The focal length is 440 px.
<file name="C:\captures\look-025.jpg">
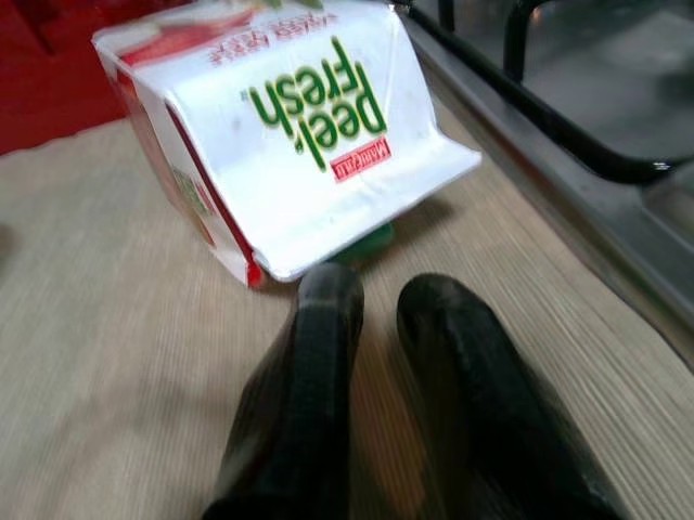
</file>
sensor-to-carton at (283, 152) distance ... 112 mm
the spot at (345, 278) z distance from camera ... 105 mm
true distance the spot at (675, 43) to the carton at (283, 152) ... 176 mm
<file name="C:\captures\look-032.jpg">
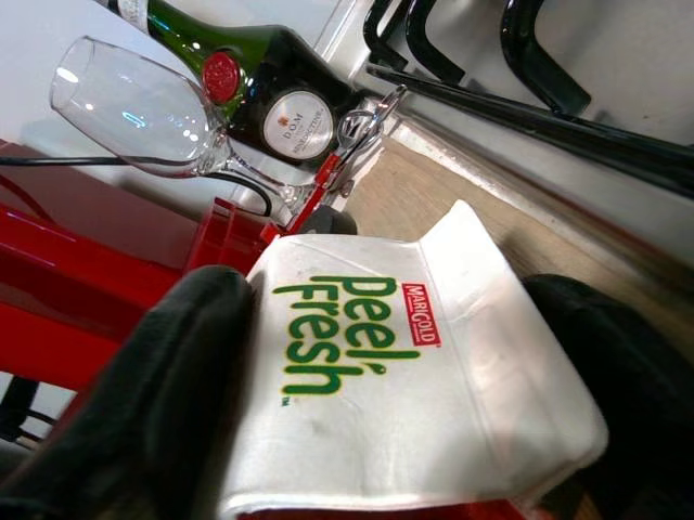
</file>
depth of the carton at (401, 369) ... 75 mm
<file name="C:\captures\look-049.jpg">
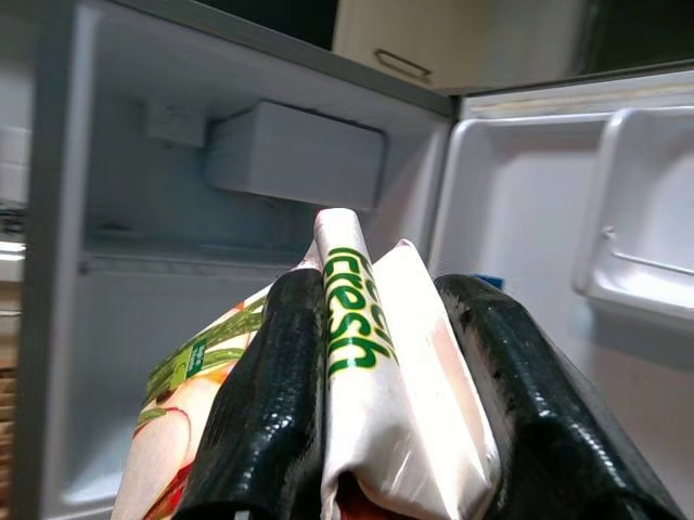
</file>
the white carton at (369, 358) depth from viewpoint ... 68 mm
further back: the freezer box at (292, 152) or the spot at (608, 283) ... the freezer box at (292, 152)
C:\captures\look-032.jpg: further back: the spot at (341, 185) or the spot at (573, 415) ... the spot at (341, 185)
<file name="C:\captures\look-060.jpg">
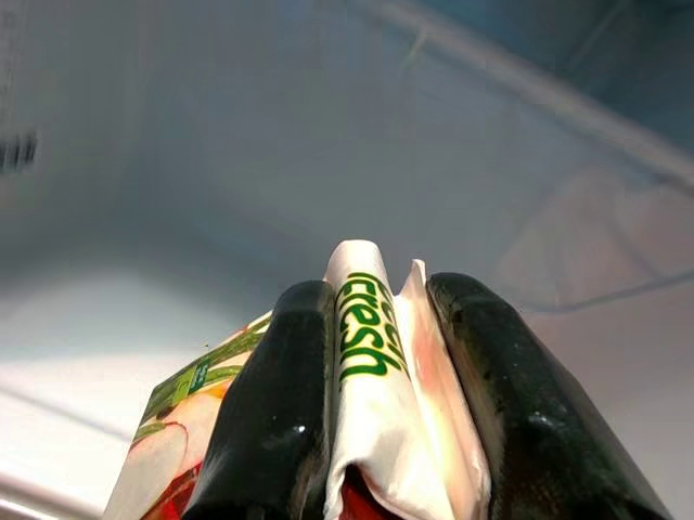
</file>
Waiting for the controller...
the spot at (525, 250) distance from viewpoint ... 280 mm
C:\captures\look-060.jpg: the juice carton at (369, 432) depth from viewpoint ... 61 mm
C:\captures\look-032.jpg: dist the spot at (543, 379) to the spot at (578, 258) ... 48 mm
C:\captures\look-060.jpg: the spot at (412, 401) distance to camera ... 70 mm
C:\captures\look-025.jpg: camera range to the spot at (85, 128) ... 305 mm
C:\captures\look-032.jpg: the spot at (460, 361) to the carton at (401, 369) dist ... 11 mm
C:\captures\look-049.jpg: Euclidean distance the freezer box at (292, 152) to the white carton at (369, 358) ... 468 mm
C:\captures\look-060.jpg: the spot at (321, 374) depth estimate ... 63 mm
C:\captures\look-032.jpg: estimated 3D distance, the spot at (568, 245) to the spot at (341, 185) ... 221 mm
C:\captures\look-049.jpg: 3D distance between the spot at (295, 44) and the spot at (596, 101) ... 270 mm
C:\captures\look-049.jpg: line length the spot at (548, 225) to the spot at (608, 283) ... 87 mm
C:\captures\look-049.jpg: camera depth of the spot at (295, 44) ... 412 mm
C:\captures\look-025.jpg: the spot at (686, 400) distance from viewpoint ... 86 mm
